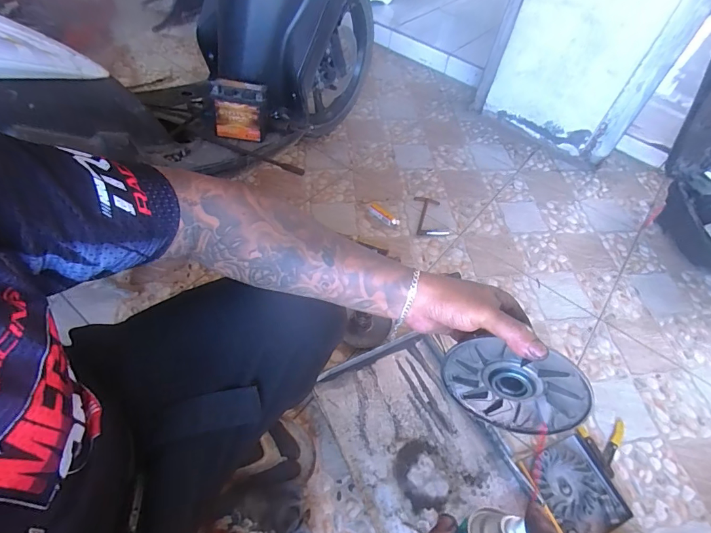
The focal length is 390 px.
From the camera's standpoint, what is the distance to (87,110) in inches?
22.38

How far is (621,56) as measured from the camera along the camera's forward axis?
112.2 centimetres

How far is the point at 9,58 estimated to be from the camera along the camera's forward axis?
468 millimetres

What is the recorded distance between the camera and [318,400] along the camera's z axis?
77.7 cm

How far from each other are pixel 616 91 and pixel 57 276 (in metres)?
1.469

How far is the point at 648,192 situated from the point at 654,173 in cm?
10.3

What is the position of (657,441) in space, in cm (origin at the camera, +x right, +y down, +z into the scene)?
(62.2, 36.1, 79.8)

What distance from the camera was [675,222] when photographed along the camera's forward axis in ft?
3.788

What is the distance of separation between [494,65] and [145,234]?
142.1cm

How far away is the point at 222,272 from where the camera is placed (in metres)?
0.371

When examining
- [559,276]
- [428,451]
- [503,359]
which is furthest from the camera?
[559,276]

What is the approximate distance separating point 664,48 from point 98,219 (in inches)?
55.53

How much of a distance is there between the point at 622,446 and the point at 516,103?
3.678ft

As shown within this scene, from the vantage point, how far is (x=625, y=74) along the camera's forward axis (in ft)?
3.775

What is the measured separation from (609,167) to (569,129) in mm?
205

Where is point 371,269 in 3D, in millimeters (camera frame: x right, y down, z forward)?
(15, 3, 364)

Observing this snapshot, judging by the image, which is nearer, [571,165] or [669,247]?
[669,247]

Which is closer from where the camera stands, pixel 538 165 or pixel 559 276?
pixel 559 276

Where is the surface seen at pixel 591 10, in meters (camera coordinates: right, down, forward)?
(0.655, -0.713, 1.077)

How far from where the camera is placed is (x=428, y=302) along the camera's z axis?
14.39 inches

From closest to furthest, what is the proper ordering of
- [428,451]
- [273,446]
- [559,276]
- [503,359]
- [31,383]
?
[31,383], [503,359], [273,446], [428,451], [559,276]

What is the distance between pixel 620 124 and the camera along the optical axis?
1.259 meters

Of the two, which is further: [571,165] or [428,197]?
[571,165]
